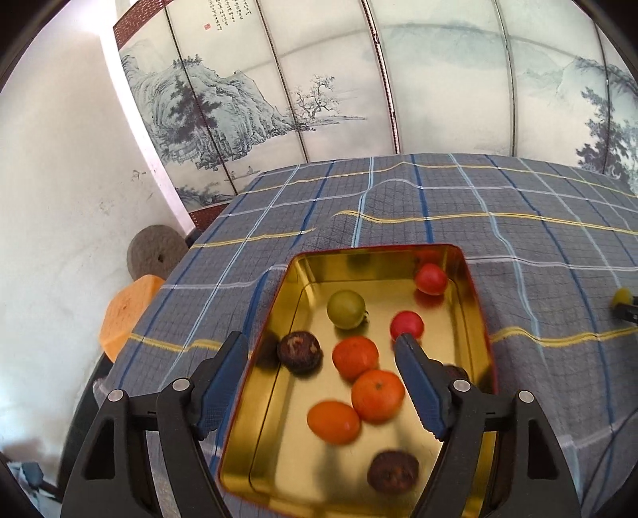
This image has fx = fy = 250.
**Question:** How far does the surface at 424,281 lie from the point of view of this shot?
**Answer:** 227 millimetres

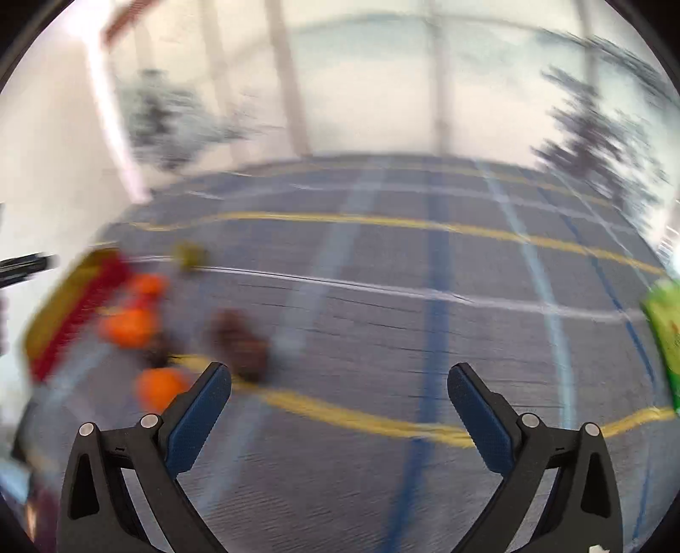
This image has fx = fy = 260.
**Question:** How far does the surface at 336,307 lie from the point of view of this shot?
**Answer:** 209 millimetres

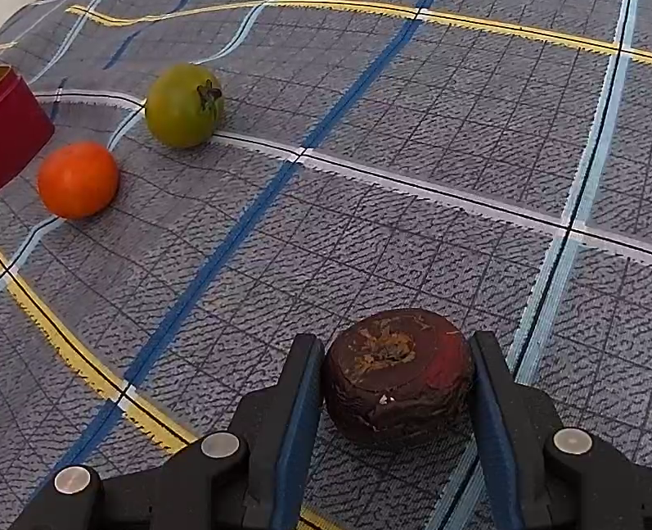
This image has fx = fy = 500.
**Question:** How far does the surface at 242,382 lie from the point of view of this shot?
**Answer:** 143 millimetres

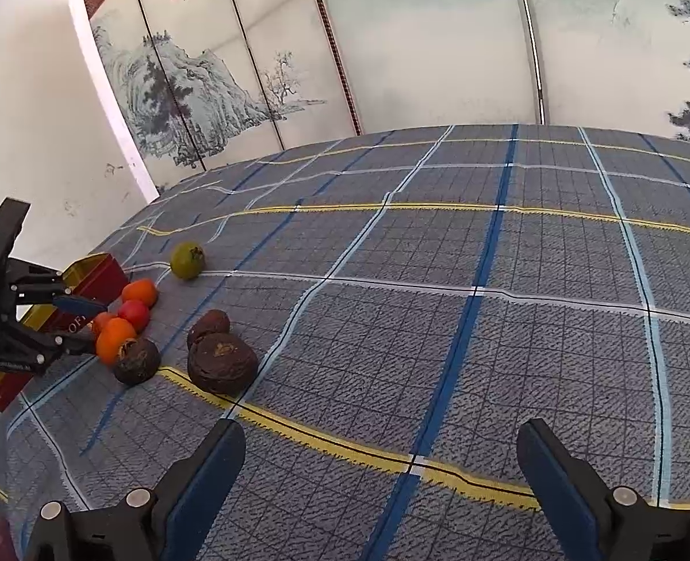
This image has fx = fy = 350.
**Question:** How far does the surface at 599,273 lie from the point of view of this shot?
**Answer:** 176 millimetres

